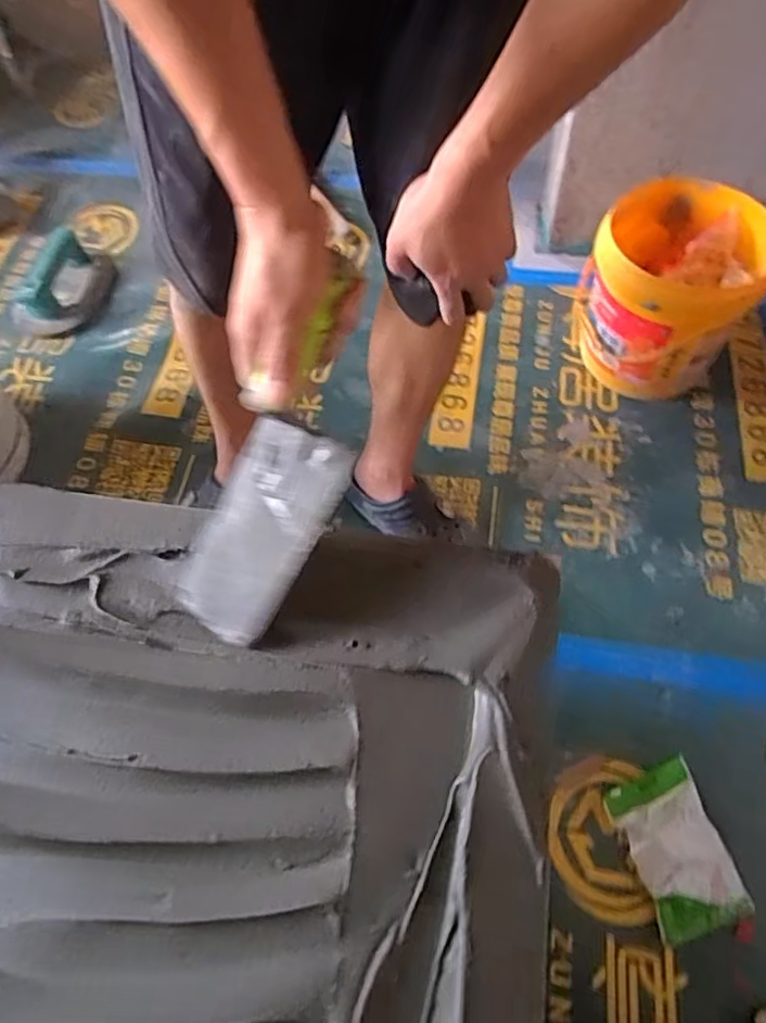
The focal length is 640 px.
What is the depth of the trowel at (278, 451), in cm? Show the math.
Opposite edges: (354, 269), (185, 607)
Actual size ~ 28.1 cm
Apparent size = sqrt((354 - 185)**2 + (607 - 269)**2) = 378 px
Depth = focal length * actual size / apparent size = 640 * 28.1 / 378 = 47.6 cm
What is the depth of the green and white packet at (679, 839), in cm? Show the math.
Opposite edges: (639, 771), (710, 933)
Actual size ~ 20.5 cm
Apparent size = sqrt((710 - 639)**2 + (933 - 771)**2) = 177 px
Depth = focal length * actual size / apparent size = 640 * 20.5 / 177 = 74.1 cm
